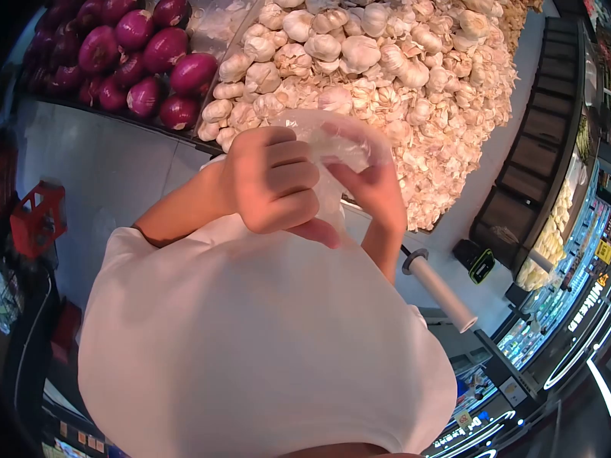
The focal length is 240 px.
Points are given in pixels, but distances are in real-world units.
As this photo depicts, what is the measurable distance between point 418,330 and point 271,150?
256mm

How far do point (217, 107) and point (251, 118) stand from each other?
67mm

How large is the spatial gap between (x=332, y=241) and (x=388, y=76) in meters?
0.340

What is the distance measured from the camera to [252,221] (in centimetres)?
17.0

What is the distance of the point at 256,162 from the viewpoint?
0.542 feet

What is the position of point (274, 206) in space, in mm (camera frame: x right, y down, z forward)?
(-22, -16, 169)

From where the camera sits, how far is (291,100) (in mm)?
372

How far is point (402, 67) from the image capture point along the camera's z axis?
280mm

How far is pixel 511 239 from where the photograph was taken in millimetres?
1705

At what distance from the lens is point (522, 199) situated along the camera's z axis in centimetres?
166.9

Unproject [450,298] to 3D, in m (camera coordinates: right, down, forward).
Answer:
(0.423, 0.207, 0.572)

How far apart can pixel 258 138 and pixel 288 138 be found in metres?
0.025

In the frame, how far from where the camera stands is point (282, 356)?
6.38 inches

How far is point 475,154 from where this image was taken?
0.552 meters

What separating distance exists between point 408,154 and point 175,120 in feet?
1.603

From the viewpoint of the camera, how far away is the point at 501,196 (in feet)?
6.346

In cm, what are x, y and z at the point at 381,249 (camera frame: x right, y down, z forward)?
(11.8, 3.2, 34.9)
